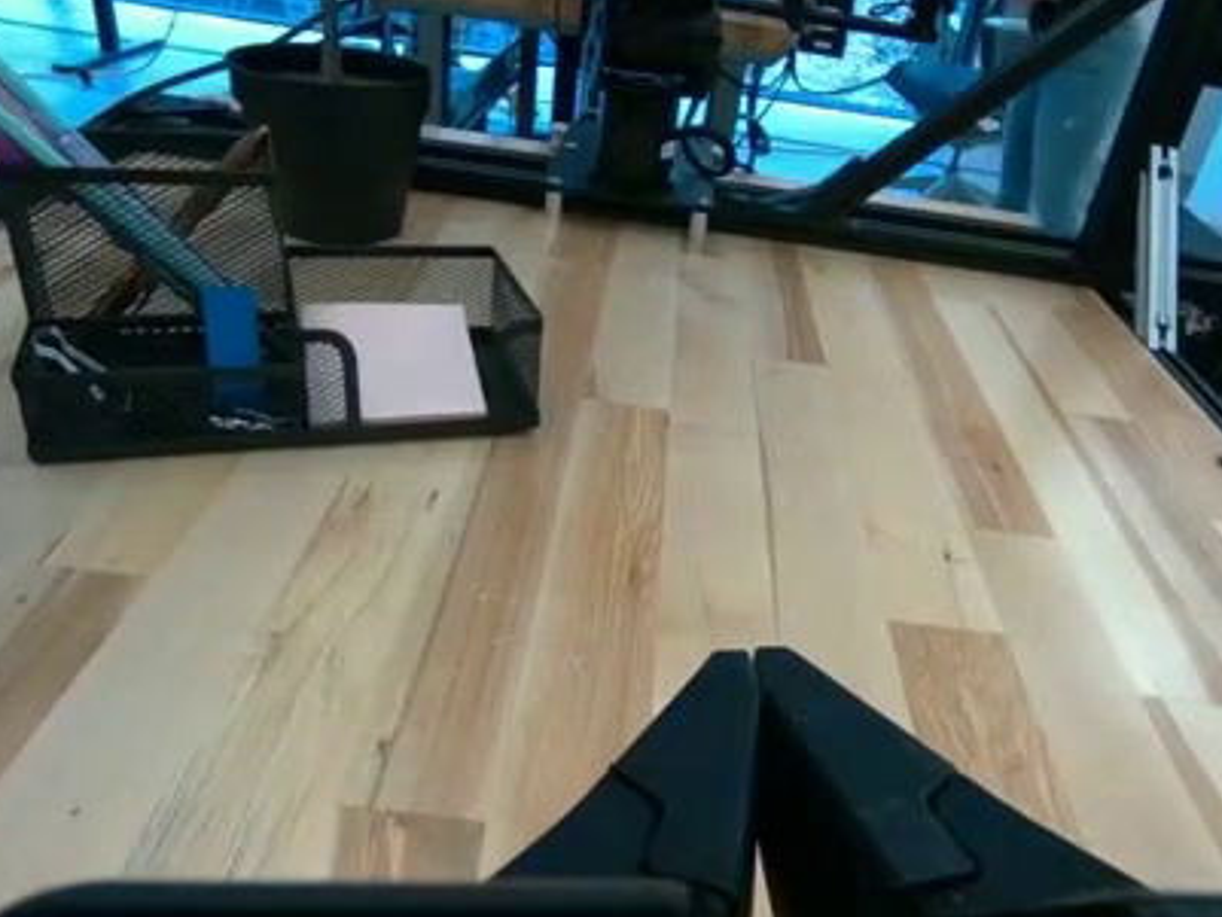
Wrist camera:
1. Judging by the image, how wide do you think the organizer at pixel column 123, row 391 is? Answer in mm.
about 117 mm
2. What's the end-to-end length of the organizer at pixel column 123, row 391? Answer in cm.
about 20.5 cm
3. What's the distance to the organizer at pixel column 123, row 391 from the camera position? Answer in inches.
about 15.0 in
